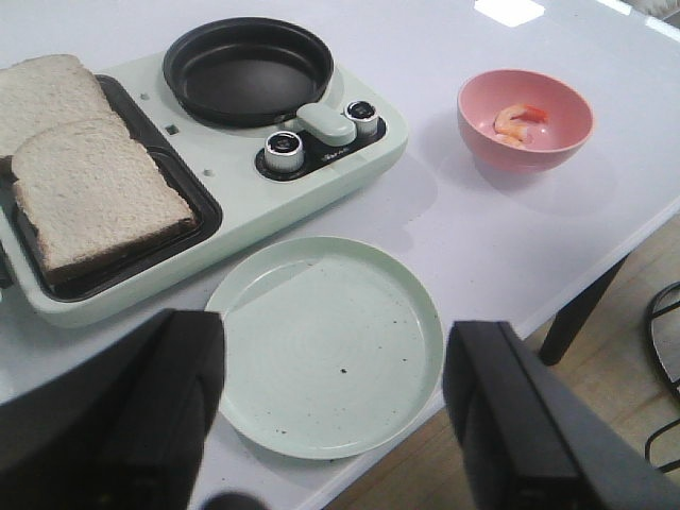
Horizontally in the photo, is the path from the round black pan at (x=237, y=71) to the pink bowl at (x=492, y=90) to the right or to the left?
Right
Reply with right or left: which side of the pink bowl at (x=492, y=90) is the green plate at (x=334, y=328) on in the image?
Left
hey, in this photo is the pink bowl at (x=492, y=90) on the left or right side of the silver knob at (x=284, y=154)?
Right
Toward the silver knob, does the green plate at (x=334, y=328) need to move up or down in the image?
Up
At a 170 millimetres opening, is the pink bowl at (x=492, y=90) narrow enough for the gripper fingers?
Yes
In image coordinates, must the green plate at (x=334, y=328) move up or down to reach the round black pan at (x=237, y=71)?
Up
Does the silver knob measure over 10 millimetres across?
Yes
